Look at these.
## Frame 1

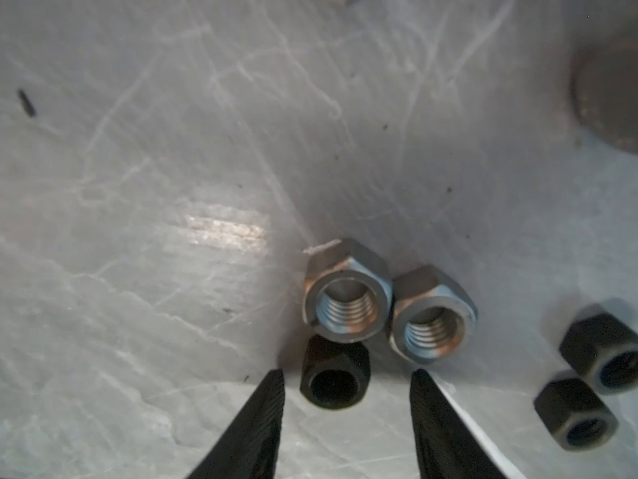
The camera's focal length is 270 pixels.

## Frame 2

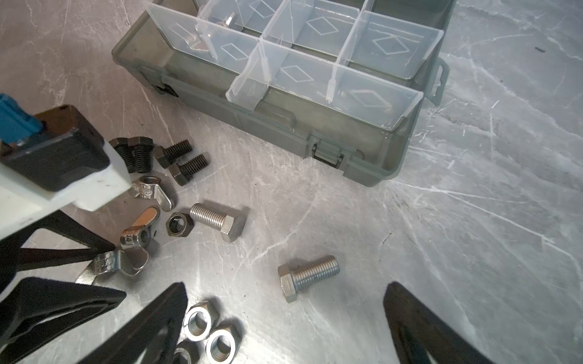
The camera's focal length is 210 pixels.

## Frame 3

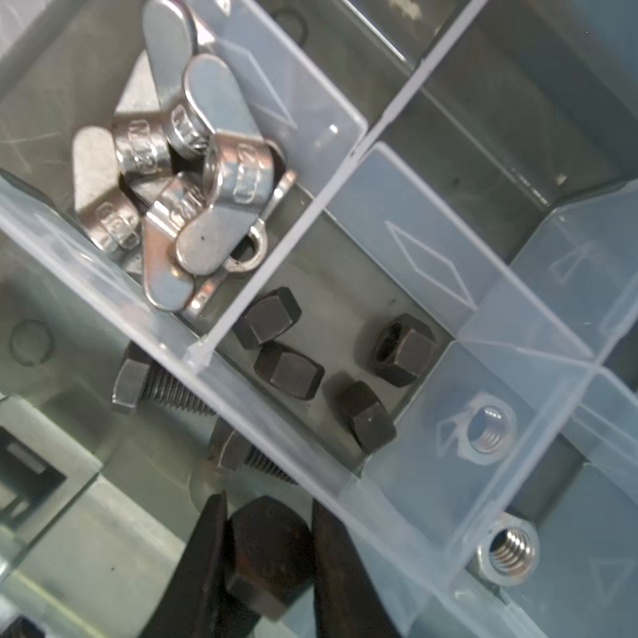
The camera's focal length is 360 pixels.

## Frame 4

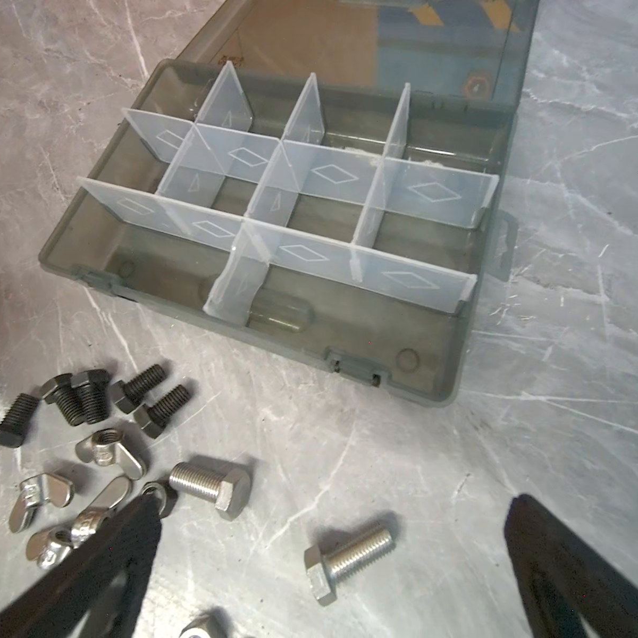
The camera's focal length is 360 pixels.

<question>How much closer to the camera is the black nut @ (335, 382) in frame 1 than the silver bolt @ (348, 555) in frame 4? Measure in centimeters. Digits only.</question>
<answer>10.9</answer>
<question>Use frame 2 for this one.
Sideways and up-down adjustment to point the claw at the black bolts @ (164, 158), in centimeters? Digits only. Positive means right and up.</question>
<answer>(-11.8, +1.0)</answer>
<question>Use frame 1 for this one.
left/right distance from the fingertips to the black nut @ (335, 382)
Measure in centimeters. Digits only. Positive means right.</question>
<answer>-0.3</answer>
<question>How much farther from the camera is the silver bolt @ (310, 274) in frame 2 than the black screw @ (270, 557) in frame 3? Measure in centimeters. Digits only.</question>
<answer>8.6</answer>
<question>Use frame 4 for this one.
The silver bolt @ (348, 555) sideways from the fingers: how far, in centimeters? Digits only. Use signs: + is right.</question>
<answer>+1.1</answer>
